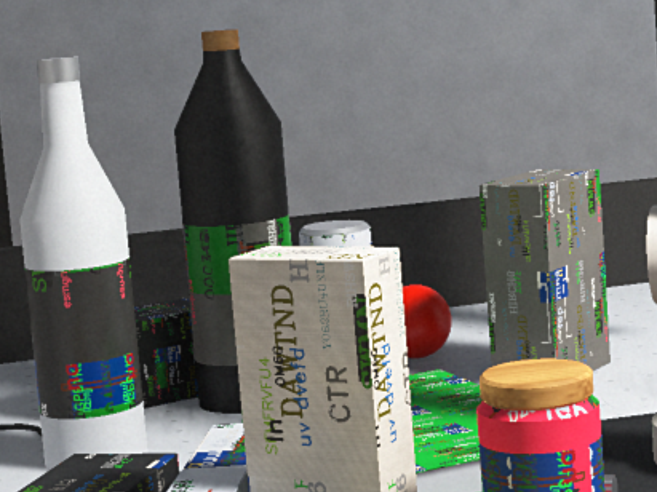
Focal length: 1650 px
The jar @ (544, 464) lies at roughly 90.8 centimetres from the camera.
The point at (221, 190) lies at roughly 133.5 centimetres from the camera.
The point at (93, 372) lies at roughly 122.1 centimetres from the camera.
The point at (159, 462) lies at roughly 112.0 centimetres from the camera.
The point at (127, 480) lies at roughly 108.5 centimetres from the camera.
